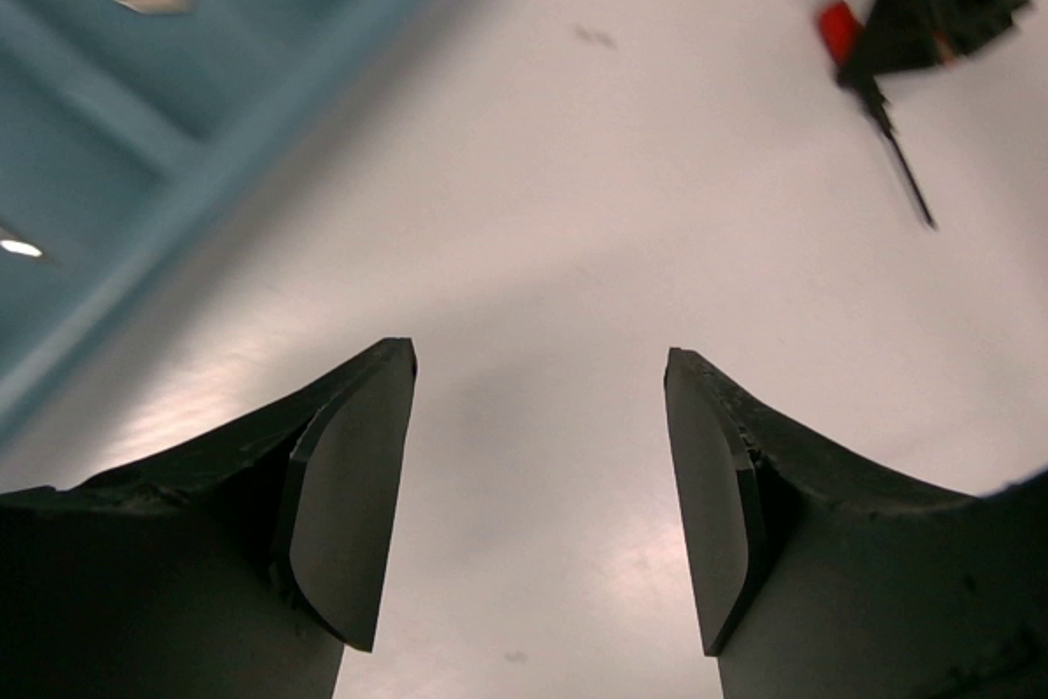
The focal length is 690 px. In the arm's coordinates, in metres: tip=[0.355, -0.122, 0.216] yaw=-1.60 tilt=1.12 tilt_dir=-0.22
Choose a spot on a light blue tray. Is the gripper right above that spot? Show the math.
Light blue tray: at (143, 118)
Going straight down, the gripper lands at: (396, 396)
Offset right in the image ≈ -0.112 m
Offset up in the image ≈ 0.102 m
Image right, in the arm's axes = (cos(yaw), sin(yaw)) = (cos(-1.60), sin(-1.60)) = (-0.029, -1.000)
Image up, in the arm's axes = (-sin(yaw), cos(yaw)) = (1.000, -0.029)
Move = offset right × image right + offset up × image up = -0.112 × (-0.029, -1.000) + 0.102 × (1.000, -0.029) = (0.105, 0.109) m
Target = tip + move = (0.355, -0.122) + (0.105, 0.109) = (0.460, -0.013) m
Distance to move = √(0.105² + 0.109²) = 0.151 m
Lined up (within 0.02 m)? 0.151 ≥ 0.02, so no
